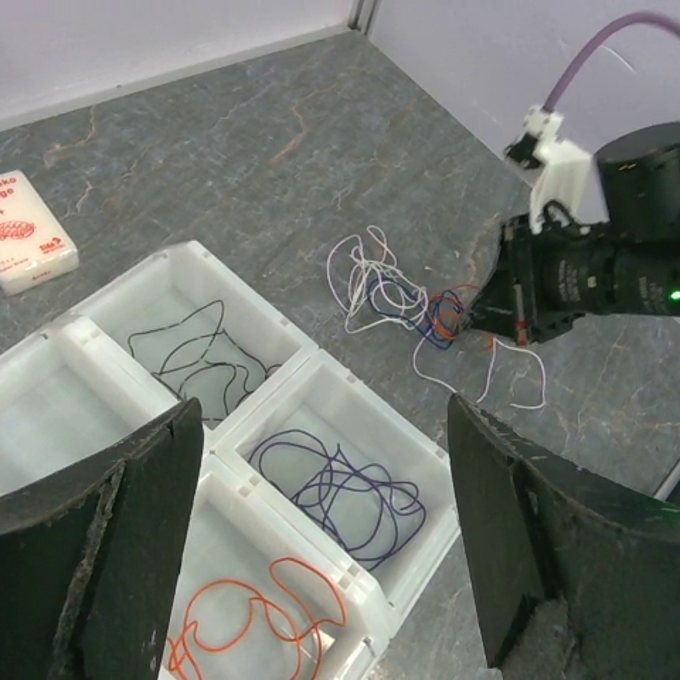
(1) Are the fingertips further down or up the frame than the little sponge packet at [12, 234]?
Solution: In the frame, the fingertips appear further down.
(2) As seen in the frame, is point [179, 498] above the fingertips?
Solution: No.
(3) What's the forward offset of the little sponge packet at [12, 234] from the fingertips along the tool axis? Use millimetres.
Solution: The forward offset of the little sponge packet at [12, 234] from the gripper's fingertips along the gripper's axis is 303 mm.
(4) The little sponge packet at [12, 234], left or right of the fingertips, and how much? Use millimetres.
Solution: The TCP must translate sideways to align with the little sponge packet at [12, 234], by 276 mm to the left.
